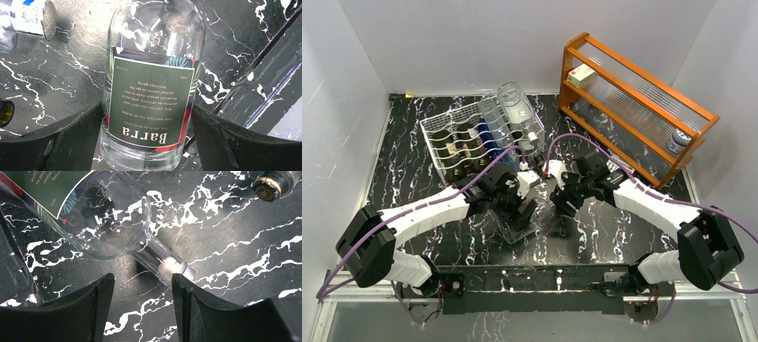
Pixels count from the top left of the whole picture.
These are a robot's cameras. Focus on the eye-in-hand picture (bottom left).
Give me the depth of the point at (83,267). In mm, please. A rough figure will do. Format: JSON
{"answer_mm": 220}
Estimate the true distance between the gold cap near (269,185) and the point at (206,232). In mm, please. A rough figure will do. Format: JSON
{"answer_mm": 81}
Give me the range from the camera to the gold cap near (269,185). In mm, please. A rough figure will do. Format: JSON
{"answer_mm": 142}
